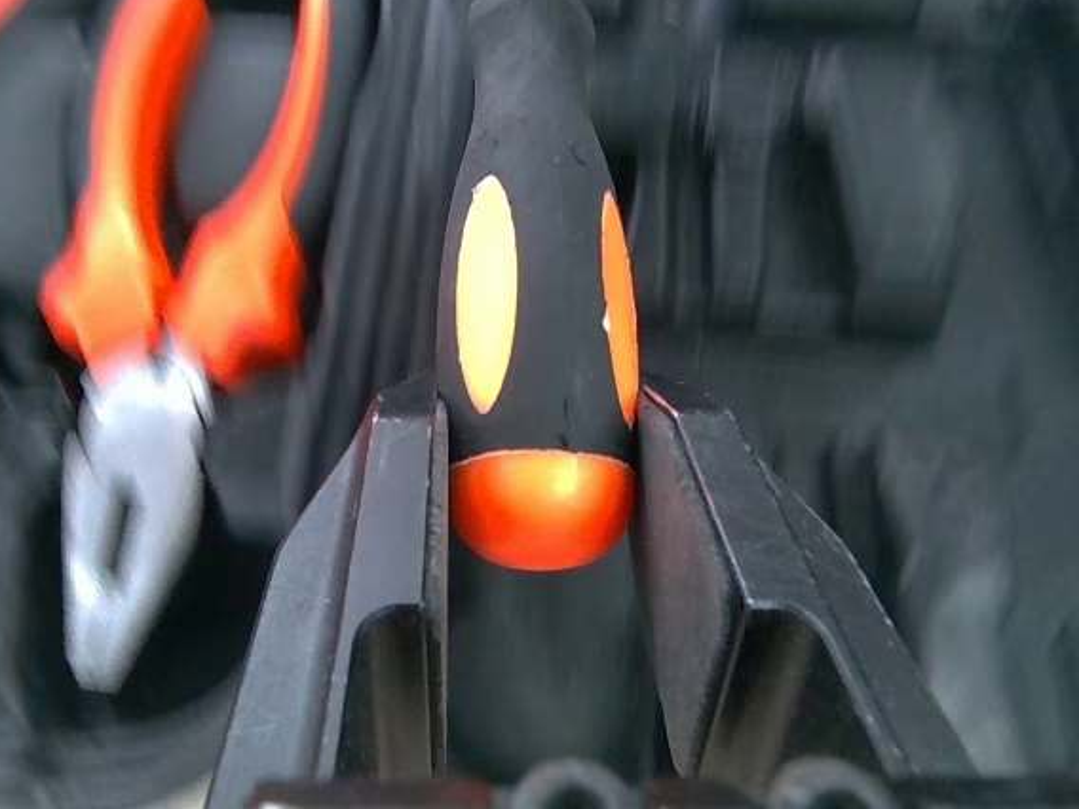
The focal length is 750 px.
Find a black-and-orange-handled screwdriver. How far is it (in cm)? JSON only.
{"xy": [536, 316], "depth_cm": 8.5}
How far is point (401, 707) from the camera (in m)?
0.06
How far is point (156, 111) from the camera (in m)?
0.14
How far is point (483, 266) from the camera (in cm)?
9.1
